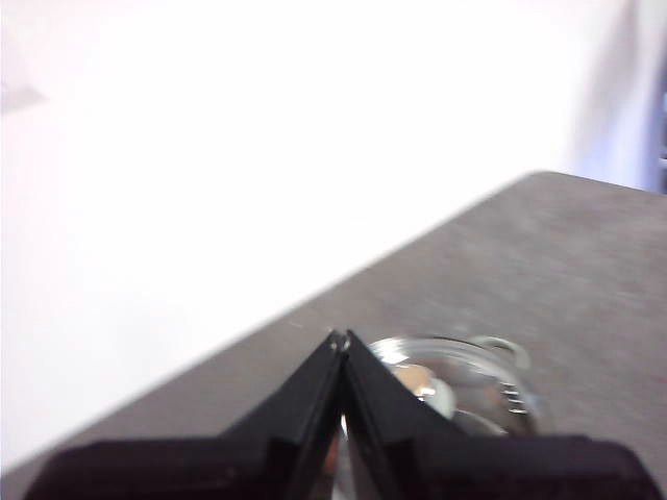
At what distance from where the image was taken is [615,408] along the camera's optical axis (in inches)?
22.33

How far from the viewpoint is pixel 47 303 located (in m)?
0.674

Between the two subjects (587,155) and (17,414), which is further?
(587,155)

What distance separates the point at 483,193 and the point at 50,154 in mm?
854

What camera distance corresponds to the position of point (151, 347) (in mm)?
787

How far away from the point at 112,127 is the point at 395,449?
0.674m

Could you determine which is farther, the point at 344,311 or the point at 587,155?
the point at 587,155

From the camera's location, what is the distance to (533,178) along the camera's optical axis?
1123mm

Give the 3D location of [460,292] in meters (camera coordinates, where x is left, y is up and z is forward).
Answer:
(-0.206, -0.072, 0.821)

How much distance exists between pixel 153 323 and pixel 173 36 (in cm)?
43.4

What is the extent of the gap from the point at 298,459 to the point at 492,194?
3.617 feet

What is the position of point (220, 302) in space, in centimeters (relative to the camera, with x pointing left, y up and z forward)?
(21.1, -9.1, 82.7)

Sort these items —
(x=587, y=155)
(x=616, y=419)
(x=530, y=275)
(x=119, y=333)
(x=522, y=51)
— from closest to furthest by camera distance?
(x=616, y=419) → (x=119, y=333) → (x=530, y=275) → (x=522, y=51) → (x=587, y=155)

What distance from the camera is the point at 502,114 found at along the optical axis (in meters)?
1.035

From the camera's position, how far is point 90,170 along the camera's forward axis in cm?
63.8

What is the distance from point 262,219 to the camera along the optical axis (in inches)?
31.97

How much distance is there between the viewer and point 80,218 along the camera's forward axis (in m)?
0.656

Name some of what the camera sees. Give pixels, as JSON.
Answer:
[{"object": "lid", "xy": [453, 386]}]
